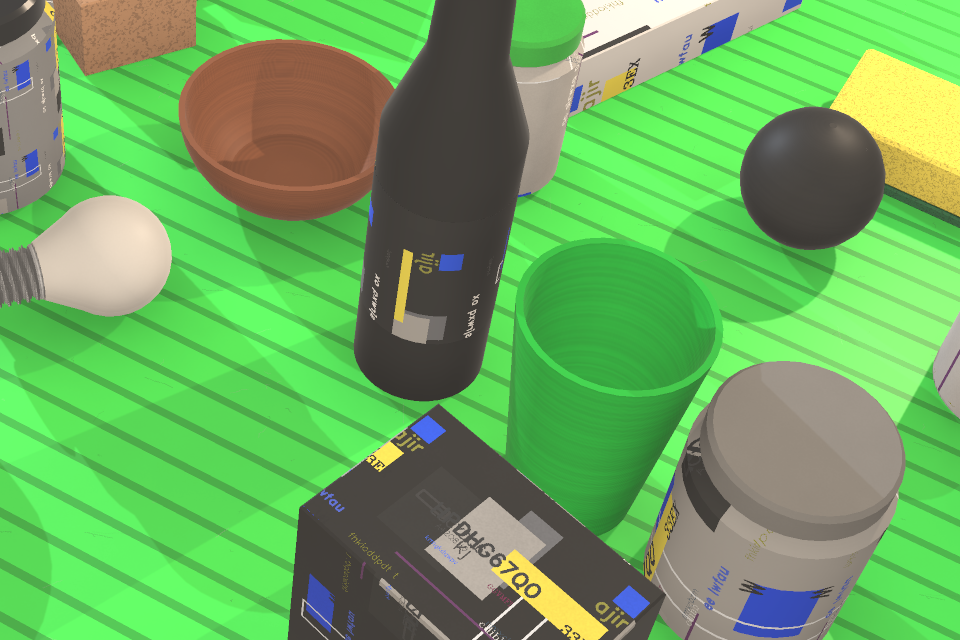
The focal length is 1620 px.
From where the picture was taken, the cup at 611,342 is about 68.4 cm away.
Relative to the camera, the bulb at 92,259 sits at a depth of 69.7 cm.
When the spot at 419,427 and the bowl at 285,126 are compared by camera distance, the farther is the bowl at 285,126.
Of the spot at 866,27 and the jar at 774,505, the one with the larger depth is the spot at 866,27.
